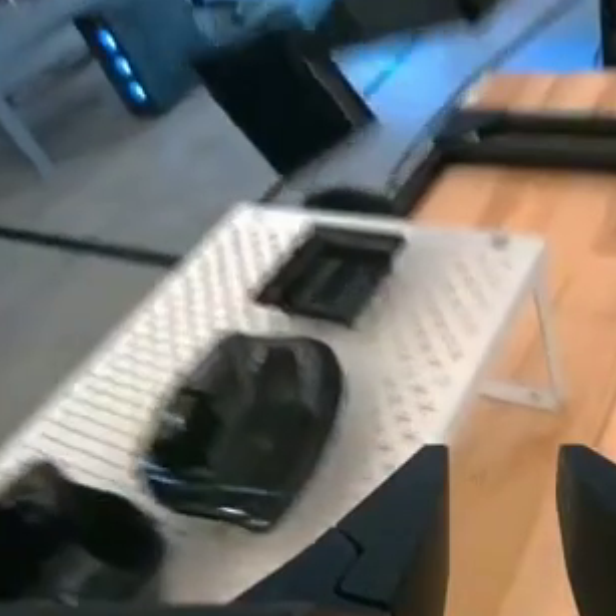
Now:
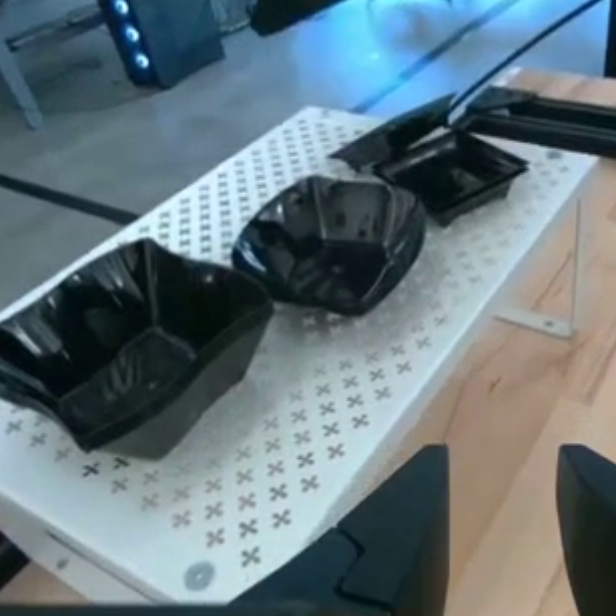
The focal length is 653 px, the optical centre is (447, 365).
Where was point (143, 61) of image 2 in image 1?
[138, 90]
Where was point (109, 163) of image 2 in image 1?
[120, 201]
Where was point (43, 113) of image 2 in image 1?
[52, 161]
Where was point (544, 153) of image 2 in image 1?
[488, 242]
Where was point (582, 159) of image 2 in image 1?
[528, 249]
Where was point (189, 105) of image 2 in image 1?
[188, 128]
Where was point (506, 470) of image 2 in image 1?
[496, 587]
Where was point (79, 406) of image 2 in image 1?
out of view
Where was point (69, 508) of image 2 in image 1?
out of view
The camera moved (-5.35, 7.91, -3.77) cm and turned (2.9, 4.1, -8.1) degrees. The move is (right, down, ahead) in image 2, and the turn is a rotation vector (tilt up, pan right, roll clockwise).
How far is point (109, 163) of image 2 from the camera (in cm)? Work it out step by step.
Match in image 1: (120, 201)
Lens distortion: small
Corrected for the turn = (120, 201) rotated by (-2.9, -4.1, 8.1) degrees = (90, 181)
Disparity in x = 90 - 109 = -19 px
Pixels from centre = 90 - 447 = -357 px
Depth = (focal length * move right - pixels from centre * move ahead) / disparity = (653 * (-5.35) - (-357) * (-3.77)) / (-19) = (-3493.55 - 1345.89) / (-19) = -4839.44 / (-19) = 254.7 cm
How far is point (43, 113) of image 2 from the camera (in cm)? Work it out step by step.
Match in image 1: (52, 161)
Lens distortion: too large to triangulate
Depth: about 291.1 cm
